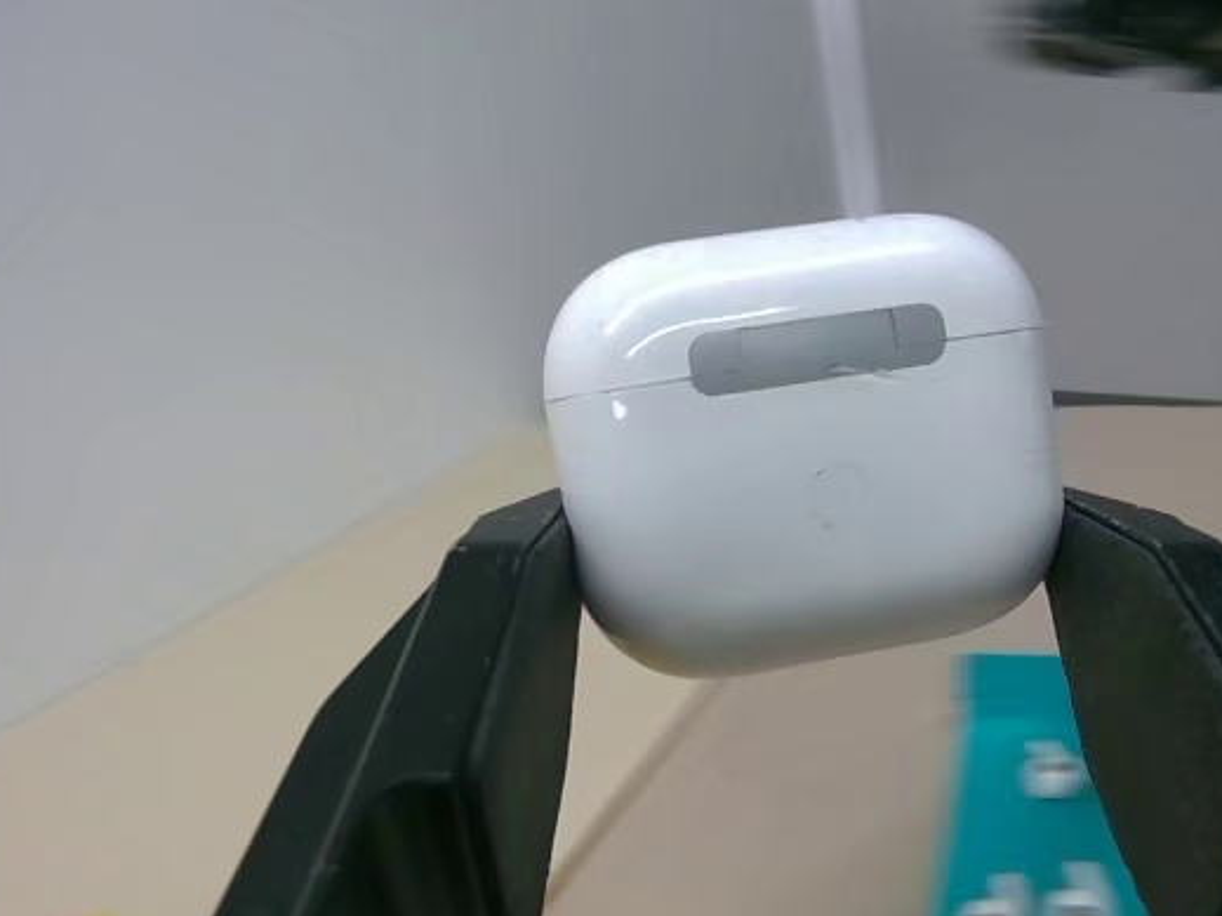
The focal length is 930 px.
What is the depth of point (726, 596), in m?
0.09
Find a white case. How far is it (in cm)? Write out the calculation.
Position in the image: (799, 415)
Edges: (562, 480), (1048, 405)
Apparent size = √((1048 − 562)² + (480 − 405)²) = 492 px
Real size ≈ 4.8 cm
Distance from the camera = focal length × real size ÷ apparent size = 930 × 4.8 ÷ 492 = 9.1 cm
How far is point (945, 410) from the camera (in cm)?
8.8
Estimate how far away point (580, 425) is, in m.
0.09
